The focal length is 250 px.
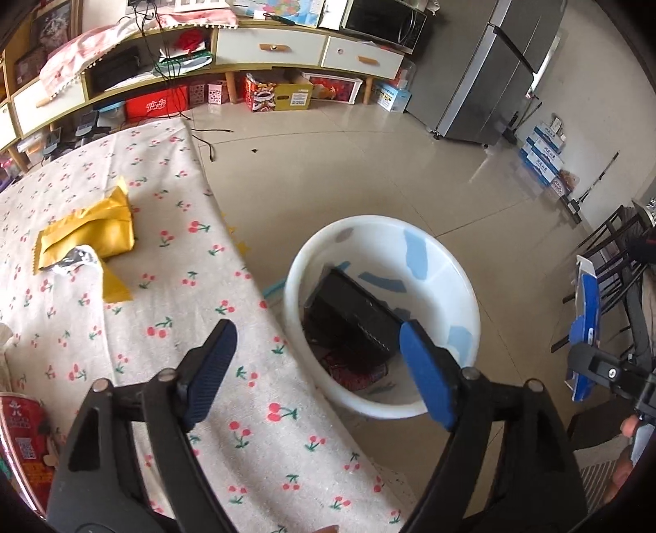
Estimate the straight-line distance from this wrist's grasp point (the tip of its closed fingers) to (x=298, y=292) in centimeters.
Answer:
7.4

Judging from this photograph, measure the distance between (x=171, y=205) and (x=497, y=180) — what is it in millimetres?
1668

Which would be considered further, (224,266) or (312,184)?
(312,184)

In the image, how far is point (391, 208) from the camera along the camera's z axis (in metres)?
0.764

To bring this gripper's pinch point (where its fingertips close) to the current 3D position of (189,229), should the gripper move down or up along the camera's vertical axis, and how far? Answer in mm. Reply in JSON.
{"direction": "up", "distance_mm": 59}

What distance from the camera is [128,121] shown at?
0.735 m

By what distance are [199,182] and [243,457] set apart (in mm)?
239

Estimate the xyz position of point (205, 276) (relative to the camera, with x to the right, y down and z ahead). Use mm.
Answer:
(-83, 13, 174)

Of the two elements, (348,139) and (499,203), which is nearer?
(348,139)

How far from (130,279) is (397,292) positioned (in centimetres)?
30.6

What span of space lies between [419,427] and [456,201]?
33.01 inches

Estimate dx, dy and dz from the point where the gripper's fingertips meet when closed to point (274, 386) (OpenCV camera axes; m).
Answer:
(-0.027, 0.047, 0.014)

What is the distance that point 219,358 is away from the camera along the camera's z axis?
8.9 centimetres

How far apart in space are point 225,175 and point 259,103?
1.541ft

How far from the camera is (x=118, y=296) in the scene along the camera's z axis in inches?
5.16

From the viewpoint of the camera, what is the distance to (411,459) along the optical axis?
0.374 m

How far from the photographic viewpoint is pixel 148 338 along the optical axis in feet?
0.442

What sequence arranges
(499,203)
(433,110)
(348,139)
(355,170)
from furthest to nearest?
(433,110) → (499,203) → (348,139) → (355,170)

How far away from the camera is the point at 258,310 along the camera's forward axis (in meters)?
0.171

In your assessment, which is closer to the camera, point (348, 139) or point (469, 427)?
point (469, 427)

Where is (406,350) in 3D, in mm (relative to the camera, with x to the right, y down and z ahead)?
(40, 41, 102)

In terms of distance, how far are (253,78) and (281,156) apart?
449mm

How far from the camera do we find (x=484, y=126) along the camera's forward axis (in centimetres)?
125.8

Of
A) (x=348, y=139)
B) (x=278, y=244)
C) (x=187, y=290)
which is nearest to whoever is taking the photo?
(x=187, y=290)

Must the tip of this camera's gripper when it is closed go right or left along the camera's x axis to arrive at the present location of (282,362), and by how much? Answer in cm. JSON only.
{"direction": "left", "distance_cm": 2.3}

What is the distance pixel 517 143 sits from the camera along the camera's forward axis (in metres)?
2.140

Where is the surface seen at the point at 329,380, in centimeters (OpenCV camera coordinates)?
(0.8, 8.6, 16.2)
